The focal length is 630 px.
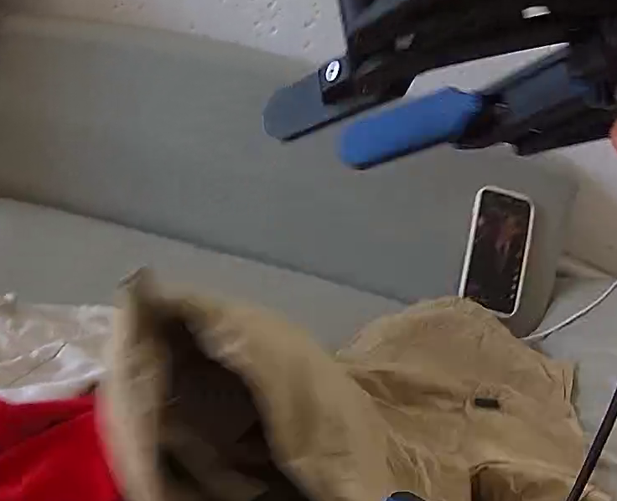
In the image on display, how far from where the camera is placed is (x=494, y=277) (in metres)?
0.80

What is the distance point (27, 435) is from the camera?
0.29 meters

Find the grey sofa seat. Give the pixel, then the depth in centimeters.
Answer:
(30,255), 66.2 centimeters

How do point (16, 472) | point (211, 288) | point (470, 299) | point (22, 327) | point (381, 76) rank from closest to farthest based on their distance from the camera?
point (381, 76)
point (16, 472)
point (22, 327)
point (211, 288)
point (470, 299)

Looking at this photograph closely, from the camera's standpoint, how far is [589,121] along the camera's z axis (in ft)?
0.64

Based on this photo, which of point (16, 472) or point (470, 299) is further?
point (470, 299)

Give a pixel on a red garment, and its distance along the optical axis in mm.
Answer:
(12, 498), 254 mm

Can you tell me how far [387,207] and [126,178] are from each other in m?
0.35

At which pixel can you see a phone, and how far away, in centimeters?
(500, 250), 80.3 centimeters

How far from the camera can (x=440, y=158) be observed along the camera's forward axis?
81.9 centimetres

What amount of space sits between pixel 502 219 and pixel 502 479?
42.8 centimetres

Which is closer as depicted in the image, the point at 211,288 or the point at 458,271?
the point at 211,288

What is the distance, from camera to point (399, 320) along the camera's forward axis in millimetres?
720

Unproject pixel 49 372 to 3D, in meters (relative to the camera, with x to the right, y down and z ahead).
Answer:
(-0.193, 0.089, 0.431)

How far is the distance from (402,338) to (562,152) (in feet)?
1.46

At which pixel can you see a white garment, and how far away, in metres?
[12,341], 0.452 metres

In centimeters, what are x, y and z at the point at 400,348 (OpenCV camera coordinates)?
(10.4, 10.7, 68.7)

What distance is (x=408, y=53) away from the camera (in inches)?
5.89

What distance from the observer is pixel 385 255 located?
32.04 inches

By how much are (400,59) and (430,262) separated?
67.9 cm

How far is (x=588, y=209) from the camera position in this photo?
936 millimetres
